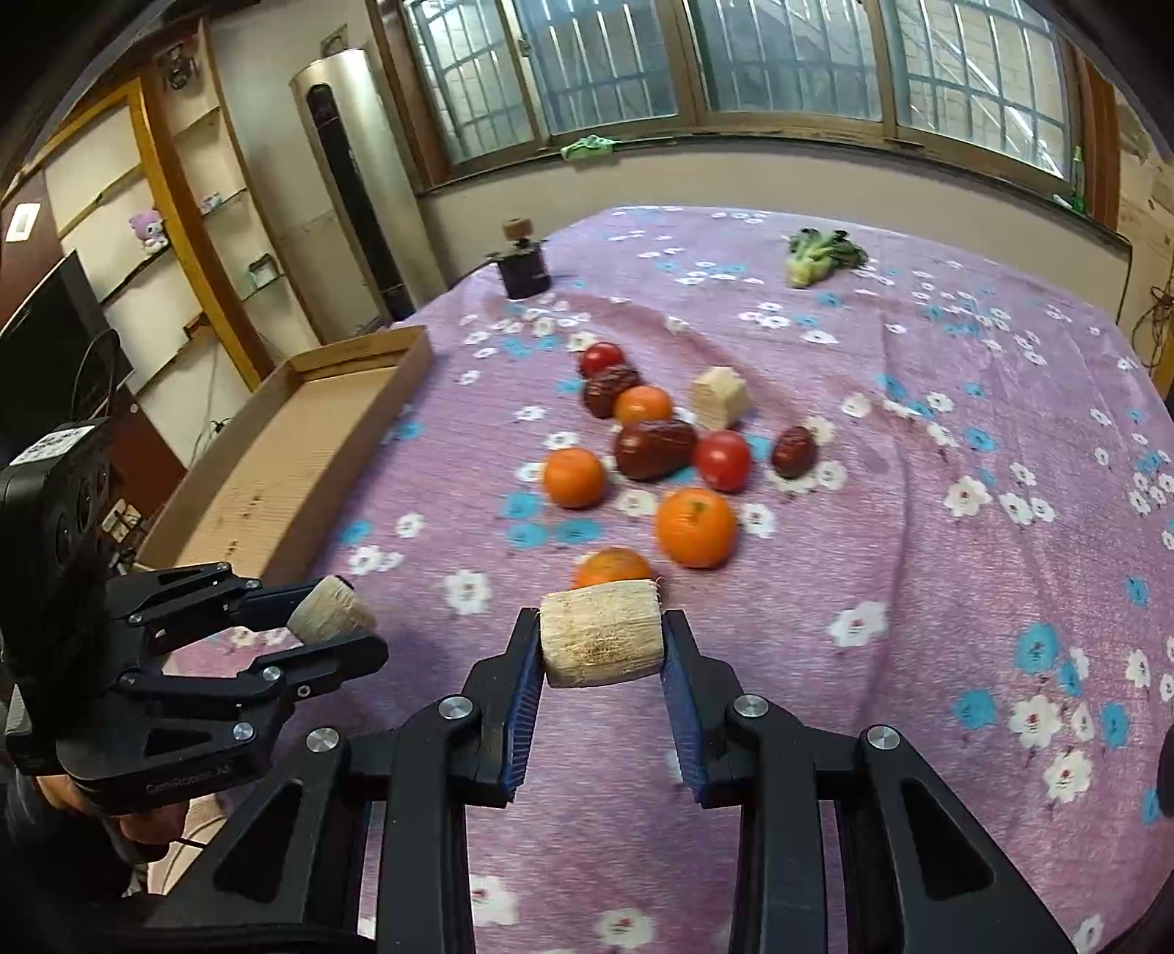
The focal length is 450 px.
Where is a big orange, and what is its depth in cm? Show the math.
Position in the image: (695, 521)
Edges: (656, 528), (737, 528)
Size in the image = 737 - 656 = 81 px
Real size: about 3.5 cm
Depth = focal length * real size / size in the image = 450 * 3.5 / 81 = 19.4 cm
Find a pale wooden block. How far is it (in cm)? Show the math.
Position in the image: (601, 634)
Edges: (542, 643), (661, 625)
Size in the image = sqrt((661 - 542)^2 + (643 - 625)^2) = 120 px
Real size: about 2.9 cm
Depth = focal length * real size / size in the image = 450 * 2.9 / 120 = 10.9 cm
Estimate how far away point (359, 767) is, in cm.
6.2
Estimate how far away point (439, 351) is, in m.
0.424
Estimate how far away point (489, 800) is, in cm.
6.4
